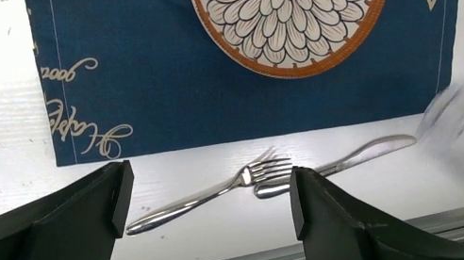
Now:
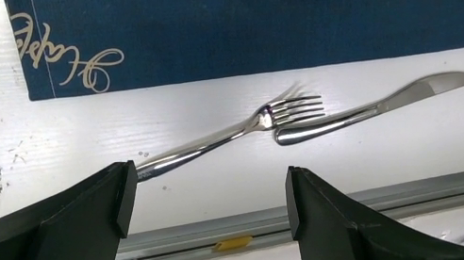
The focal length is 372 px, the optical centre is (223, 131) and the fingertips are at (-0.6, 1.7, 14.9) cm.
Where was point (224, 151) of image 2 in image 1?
[212, 205]
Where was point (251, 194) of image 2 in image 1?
[235, 242]
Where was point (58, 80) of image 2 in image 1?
[79, 150]
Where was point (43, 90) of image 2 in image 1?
[68, 158]
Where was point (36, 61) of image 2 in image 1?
[63, 135]
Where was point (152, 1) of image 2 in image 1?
[156, 88]
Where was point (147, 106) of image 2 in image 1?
[149, 169]
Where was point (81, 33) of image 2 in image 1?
[100, 113]
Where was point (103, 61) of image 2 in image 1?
[116, 134]
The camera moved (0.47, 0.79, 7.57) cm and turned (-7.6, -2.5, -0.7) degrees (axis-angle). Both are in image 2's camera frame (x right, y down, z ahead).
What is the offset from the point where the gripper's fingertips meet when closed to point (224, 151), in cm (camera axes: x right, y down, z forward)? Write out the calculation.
Same point in image 1: (212, 205)
Lens distortion: small
Corrected for the turn = (212, 205) rotated by (7.6, 2.5, 0.7) degrees = (228, 155)
Shift in x = 228 - 224 = 4 px, too small to triangulate
Depth ≈ 34.9 cm
Right of the camera = (x - centre x) * depth / focal length = (224 - 223) * 34.9 / 372 = 0.1 cm
Down from the camera = (y - centre y) * depth / focal length = (151 - 131) * 34.9 / 372 = 1.9 cm
From the fingertips = (right, down, depth) - fingertips = (0.1, 1.9, 34.9) - (-0.6, 1.7, 14.9) = (0.7, 0.2, 20.0) cm
If I closed now, would that point be between the fingertips? no
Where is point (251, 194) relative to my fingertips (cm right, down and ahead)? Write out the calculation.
Same point in image 1: (235, 242)
Lens distortion: small
Corrected for the turn = (235, 242) rotated by (7.6, 2.5, 0.7) degrees = (250, 190)
Shift in y = 190 - 194 = -4 px, too small to triangulate
Depth ≈ 37.6 cm
Right of the camera = (x - centre x) * depth / focal length = (251 - 223) * 37.6 / 372 = 2.8 cm
Down from the camera = (y - centre y) * depth / focal length = (194 - 131) * 37.6 / 372 = 6.4 cm
From the fingertips = (right, down, depth) - fingertips = (2.8, 6.4, 37.6) - (-0.6, 1.7, 14.9) = (3.4, 4.7, 22.7) cm
If I closed now, would that point be between the fingertips? no
